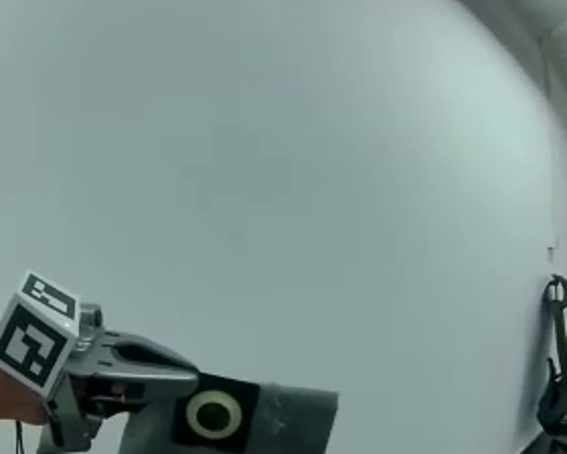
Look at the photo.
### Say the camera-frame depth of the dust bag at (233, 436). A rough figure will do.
0.27 m.

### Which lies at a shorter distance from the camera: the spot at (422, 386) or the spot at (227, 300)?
The spot at (227, 300).

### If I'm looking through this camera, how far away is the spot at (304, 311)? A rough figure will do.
0.62 m.

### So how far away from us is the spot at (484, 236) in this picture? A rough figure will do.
0.93 m.

